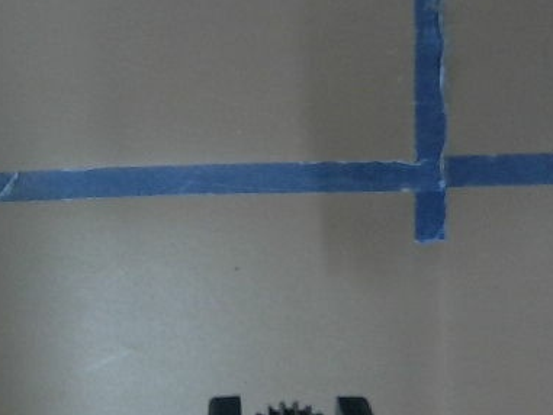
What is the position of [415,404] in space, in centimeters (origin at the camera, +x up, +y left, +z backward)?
(-6.6, -4.6, -23.0)

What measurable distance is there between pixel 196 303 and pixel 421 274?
75 millimetres

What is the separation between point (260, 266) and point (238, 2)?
0.09m

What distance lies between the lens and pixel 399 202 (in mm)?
219

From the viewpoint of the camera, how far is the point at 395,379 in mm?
229

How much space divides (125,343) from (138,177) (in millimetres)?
57

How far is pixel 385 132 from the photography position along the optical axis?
0.22m

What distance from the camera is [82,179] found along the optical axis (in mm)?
221

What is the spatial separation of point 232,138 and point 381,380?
0.310 ft

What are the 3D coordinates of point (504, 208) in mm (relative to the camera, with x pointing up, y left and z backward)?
(0, -72, -219)

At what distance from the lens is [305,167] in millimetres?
218

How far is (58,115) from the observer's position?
0.22 metres

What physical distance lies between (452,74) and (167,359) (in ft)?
0.43

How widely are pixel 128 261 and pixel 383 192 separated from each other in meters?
0.09

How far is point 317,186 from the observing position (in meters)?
0.22

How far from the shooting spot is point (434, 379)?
228mm

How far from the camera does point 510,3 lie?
20.9 cm

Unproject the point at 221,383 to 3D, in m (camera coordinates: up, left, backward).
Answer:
(-0.060, 0.019, -0.231)
